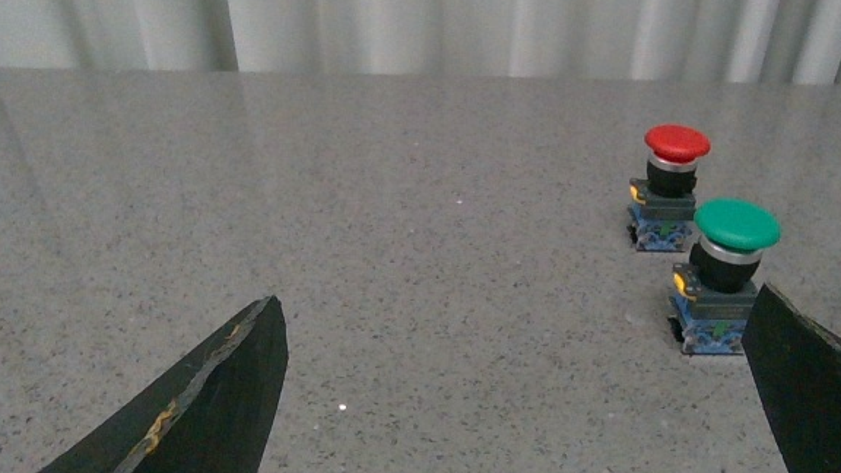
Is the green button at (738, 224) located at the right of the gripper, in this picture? Yes
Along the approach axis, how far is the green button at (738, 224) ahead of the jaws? ~5.6 inches
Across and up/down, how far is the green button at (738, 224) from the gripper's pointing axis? Right 4.7 inches, down 3.1 inches
